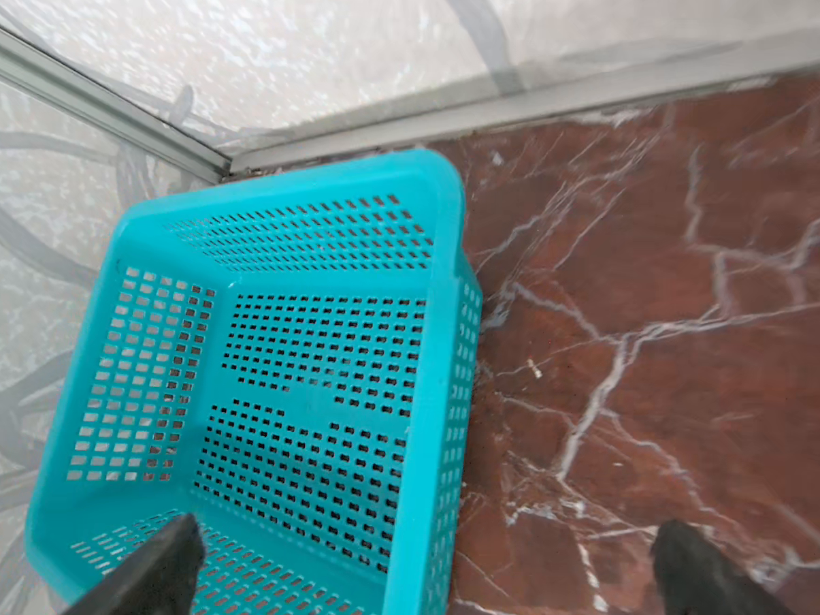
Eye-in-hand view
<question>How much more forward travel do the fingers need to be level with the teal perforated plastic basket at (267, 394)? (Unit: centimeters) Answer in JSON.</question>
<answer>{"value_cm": 24.5}</answer>
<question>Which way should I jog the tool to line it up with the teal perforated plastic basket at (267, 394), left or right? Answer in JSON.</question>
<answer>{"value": "left"}</answer>
